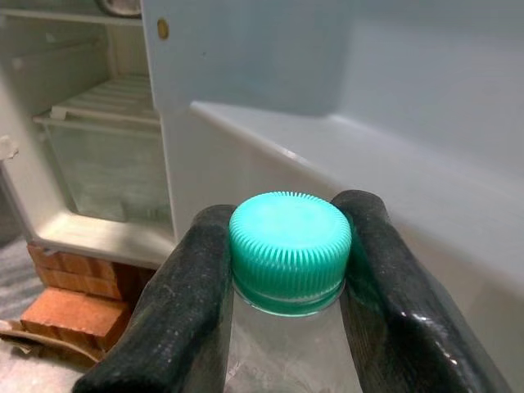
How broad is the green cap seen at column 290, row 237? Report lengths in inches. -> 1.0 inches.
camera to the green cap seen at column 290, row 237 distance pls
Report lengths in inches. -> 2.9 inches.
